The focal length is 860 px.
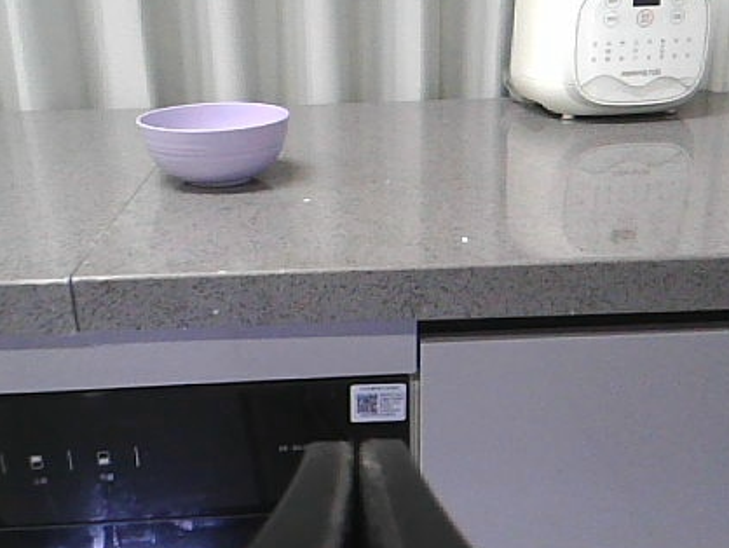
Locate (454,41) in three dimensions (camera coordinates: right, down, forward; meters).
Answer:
(0.120, -0.312, 1.170)

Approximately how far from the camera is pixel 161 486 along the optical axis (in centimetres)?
62.7

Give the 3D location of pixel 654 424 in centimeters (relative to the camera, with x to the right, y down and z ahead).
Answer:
(21.0, 10.9, 62.8)

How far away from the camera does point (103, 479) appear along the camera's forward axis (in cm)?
62.2

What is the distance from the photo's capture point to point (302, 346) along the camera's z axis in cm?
59.1

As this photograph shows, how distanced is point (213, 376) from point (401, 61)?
681 millimetres

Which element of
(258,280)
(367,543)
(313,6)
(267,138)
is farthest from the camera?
(313,6)

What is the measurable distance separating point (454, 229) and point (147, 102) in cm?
65.5

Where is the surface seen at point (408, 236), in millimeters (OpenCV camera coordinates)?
(32, -27, 622)

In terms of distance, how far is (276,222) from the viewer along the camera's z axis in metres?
0.659

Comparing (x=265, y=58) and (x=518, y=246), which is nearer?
(x=518, y=246)

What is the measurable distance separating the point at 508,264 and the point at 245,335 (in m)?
0.182

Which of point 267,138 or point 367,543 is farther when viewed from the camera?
point 267,138

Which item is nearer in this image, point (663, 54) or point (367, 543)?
point (367, 543)

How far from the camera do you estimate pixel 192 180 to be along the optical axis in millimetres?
743

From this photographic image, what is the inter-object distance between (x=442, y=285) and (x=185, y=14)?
725mm

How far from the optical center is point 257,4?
113.3cm

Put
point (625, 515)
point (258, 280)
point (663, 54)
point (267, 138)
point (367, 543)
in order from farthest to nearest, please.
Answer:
point (663, 54) > point (267, 138) > point (625, 515) > point (258, 280) > point (367, 543)

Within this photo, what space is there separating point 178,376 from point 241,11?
67.0 cm

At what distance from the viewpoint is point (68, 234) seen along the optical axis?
641 mm

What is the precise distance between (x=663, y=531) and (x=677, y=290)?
8.07 inches

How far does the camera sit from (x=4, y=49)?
1.144 meters

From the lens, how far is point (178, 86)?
3.844 feet
